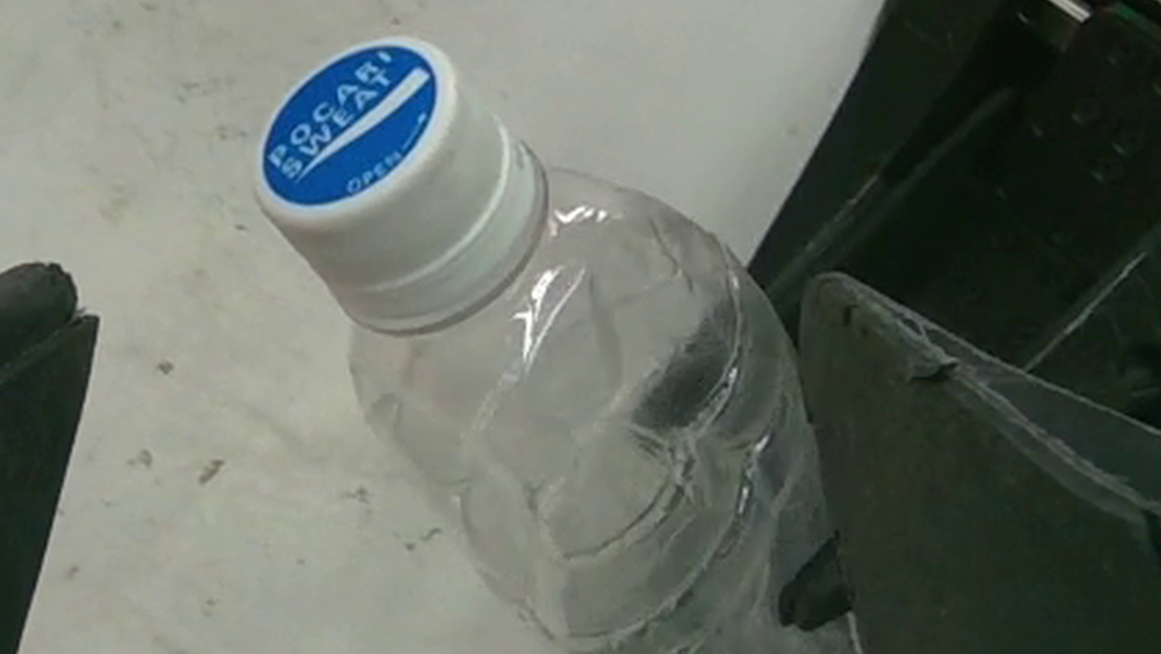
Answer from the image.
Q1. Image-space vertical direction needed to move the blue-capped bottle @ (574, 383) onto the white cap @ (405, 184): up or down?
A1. up

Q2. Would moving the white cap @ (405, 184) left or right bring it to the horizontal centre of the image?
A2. right

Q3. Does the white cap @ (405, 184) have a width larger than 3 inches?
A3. no

